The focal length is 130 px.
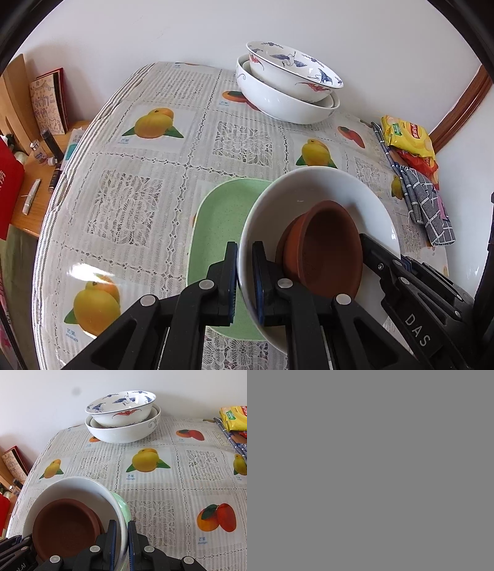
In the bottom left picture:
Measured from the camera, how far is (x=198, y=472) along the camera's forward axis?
23.4 cm

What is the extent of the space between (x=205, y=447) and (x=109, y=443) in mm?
243

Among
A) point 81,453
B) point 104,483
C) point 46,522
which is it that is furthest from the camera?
point 81,453

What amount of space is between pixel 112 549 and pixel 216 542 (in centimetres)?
17.7

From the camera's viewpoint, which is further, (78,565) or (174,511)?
(174,511)

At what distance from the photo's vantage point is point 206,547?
13.9cm

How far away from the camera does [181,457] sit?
261 millimetres

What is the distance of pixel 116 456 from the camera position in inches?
11.68

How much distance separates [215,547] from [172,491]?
0.13 metres

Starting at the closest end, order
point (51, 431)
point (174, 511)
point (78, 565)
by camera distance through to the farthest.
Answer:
1. point (78, 565)
2. point (174, 511)
3. point (51, 431)

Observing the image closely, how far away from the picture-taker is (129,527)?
0.303ft

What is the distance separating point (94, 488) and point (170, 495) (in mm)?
141

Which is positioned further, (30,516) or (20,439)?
(20,439)

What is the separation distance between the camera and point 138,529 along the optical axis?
183mm

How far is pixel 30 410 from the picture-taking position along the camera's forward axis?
401mm

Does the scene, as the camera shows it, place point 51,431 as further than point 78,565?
Yes

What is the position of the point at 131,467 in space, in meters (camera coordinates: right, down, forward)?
(0.016, -0.006, 0.263)

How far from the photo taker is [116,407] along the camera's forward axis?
1.226 ft

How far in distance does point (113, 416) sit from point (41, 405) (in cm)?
37.1

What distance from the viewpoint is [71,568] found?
0.06 m

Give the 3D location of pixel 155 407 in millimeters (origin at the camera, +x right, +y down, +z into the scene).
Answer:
(84, -173, 314)

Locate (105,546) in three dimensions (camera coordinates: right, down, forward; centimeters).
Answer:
(-1.2, 5.0, 7.4)

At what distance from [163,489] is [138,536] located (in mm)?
148
